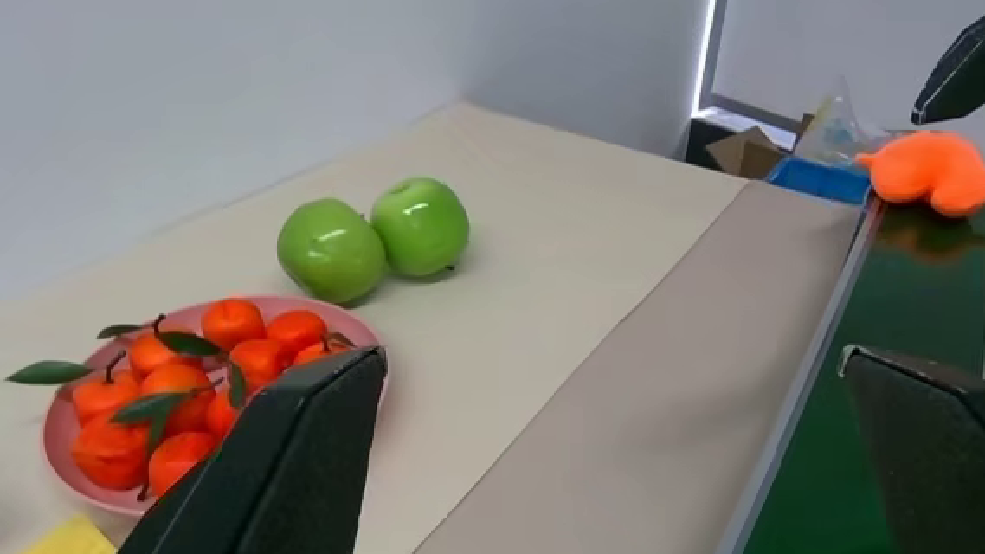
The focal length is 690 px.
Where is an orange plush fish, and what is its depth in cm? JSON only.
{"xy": [932, 172], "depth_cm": 52.2}
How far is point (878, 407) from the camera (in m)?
0.10
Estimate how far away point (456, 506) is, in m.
0.37
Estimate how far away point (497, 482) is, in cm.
38.5
